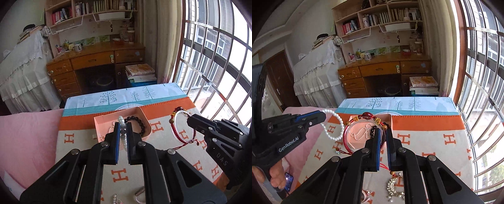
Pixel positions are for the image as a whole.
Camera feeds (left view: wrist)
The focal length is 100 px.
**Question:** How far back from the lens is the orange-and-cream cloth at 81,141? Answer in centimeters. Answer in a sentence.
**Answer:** The orange-and-cream cloth at 81,141 is at a depth of 31.4 centimeters.

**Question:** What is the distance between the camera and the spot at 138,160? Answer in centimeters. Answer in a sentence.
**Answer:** The distance from the camera to the spot at 138,160 is 6.6 centimeters.

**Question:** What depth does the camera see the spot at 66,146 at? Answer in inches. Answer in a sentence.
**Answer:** The spot at 66,146 lies at roughly 11.5 inches from the camera.

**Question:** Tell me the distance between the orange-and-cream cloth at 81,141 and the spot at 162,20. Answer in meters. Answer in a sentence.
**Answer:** The distance from the orange-and-cream cloth at 81,141 to the spot at 162,20 is 0.889 meters.

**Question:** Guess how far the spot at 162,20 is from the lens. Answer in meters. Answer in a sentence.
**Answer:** The camera sees the spot at 162,20 at a depth of 0.496 meters.

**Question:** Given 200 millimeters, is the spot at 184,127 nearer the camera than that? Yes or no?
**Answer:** No

